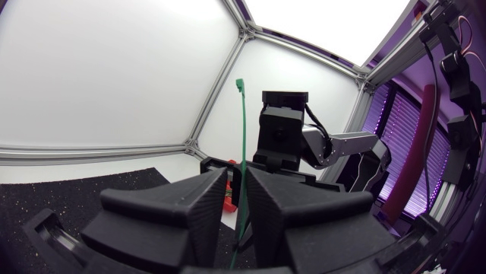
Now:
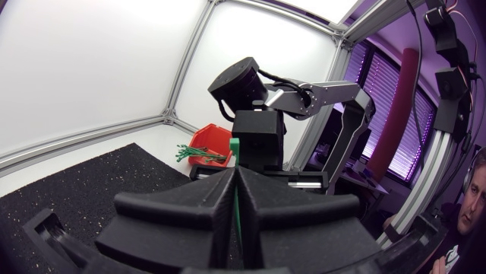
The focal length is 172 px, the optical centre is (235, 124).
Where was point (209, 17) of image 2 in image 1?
[239, 54]
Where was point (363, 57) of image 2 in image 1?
[385, 97]
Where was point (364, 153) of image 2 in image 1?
[380, 195]
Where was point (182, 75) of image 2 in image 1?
[208, 109]
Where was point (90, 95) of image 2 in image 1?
[117, 115]
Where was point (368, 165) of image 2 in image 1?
[383, 208]
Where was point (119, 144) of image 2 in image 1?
[138, 167]
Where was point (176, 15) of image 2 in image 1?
[207, 49]
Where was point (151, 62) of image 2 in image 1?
[179, 93]
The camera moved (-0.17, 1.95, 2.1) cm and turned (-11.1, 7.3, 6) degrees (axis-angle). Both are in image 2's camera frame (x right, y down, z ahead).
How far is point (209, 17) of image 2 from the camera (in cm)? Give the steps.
Match in image 1: (239, 54)
Lens distortion: too large to triangulate
Estimated depth ≈ 79.7 cm
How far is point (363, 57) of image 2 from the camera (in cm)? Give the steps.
Match in image 1: (385, 97)
Lens distortion: too large to triangulate
Estimated depth ≈ 201.5 cm
